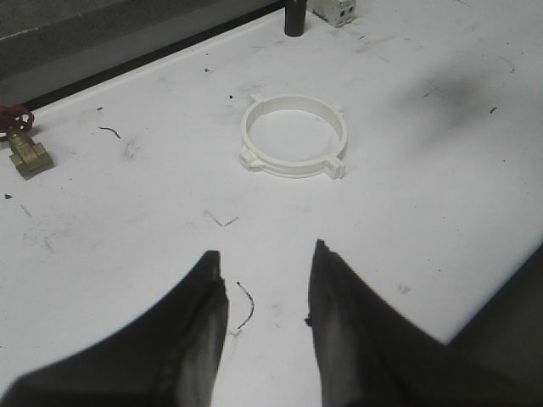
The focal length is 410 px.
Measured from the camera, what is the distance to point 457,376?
0.064 metres

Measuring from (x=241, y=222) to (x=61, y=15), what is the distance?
0.999ft

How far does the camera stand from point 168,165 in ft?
1.495

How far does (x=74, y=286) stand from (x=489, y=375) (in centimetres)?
36.9

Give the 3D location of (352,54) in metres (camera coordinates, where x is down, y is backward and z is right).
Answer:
(-0.186, -0.596, 0.115)

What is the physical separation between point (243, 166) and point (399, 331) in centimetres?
38.7

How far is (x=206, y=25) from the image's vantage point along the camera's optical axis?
23.85 inches

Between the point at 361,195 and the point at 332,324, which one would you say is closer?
the point at 332,324

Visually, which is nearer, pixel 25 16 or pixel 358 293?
pixel 358 293

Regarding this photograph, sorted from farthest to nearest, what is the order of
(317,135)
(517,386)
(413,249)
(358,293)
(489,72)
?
(489,72), (317,135), (413,249), (358,293), (517,386)

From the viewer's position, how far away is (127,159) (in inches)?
18.08

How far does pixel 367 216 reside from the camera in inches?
16.55

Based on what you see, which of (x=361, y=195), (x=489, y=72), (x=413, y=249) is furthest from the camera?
(x=489, y=72)

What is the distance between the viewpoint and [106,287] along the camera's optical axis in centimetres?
36.6

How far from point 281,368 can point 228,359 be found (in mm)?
42

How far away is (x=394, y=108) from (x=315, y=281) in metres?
0.447

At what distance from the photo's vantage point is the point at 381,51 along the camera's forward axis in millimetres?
602

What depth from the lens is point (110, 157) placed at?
18.14 inches

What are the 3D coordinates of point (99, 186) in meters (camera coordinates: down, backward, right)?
(0.002, -0.435, -0.180)

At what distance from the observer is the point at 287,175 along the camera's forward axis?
1.472 ft

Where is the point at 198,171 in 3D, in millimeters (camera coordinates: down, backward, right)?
(-14, -452, -81)

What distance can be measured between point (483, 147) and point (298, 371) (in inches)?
13.08

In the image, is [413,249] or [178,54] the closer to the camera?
[413,249]
